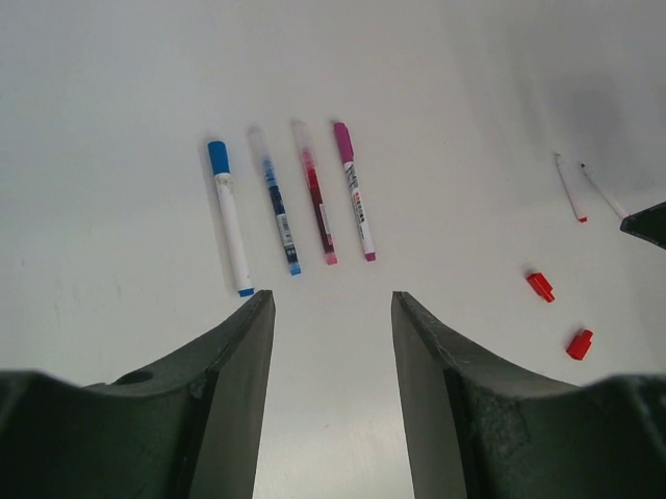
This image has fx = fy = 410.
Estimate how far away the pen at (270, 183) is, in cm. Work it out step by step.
True size ~ 14.9 cm
Edges: (252, 127), (299, 274)
Size in the image = sqrt((299 - 252)**2 + (274 - 127)**2) = 154 px
Depth = focal length * true size / size in the image = 410 * 14.9 / 154 = 39.7 cm
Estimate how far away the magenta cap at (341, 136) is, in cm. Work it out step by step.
True size ~ 4.1 cm
Edges: (338, 122), (348, 161)
Size in the image = sqrt((348 - 338)**2 + (161 - 122)**2) = 40 px
Depth = focal length * true size / size in the image = 410 * 4.1 / 40 = 42.0 cm
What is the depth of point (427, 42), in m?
0.453
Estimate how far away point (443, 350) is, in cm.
9.0
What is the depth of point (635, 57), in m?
0.523
